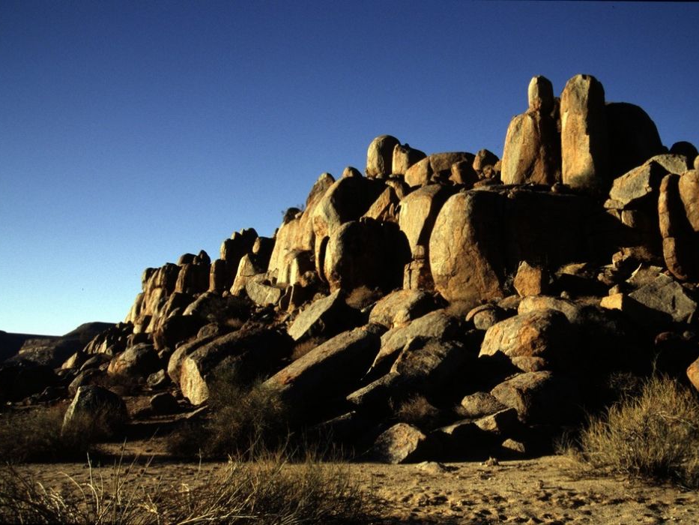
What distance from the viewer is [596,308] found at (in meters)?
16.2

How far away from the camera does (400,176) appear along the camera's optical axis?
34.4 metres

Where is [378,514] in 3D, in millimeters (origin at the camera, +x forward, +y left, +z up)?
(7196, -351, -3013)

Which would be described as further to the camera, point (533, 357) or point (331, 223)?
point (331, 223)

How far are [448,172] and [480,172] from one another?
1681 mm

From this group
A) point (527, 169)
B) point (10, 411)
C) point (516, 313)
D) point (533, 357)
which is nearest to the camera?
point (533, 357)

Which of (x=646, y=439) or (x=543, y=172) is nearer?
(x=646, y=439)

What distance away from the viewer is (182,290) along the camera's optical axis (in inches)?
1675

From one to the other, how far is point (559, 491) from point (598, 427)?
1.85 metres

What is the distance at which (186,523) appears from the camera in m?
4.64

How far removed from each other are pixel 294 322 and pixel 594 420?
512 inches

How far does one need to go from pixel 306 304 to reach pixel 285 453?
16886 mm

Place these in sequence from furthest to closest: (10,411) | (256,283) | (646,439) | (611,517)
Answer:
(256,283)
(10,411)
(646,439)
(611,517)

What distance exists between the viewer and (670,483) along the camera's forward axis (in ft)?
27.9

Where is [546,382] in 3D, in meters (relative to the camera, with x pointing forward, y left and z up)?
(13.12, -4.34, -2.65)

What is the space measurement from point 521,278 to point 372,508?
14.0 meters

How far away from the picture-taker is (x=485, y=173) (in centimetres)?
3050

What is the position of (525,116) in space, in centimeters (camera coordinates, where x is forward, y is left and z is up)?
(2755, -815, 674)

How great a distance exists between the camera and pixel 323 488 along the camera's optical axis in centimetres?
654

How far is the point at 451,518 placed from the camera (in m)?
7.60

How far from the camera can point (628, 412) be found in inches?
398

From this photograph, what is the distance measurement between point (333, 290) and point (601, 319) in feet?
44.6

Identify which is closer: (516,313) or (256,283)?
(516,313)
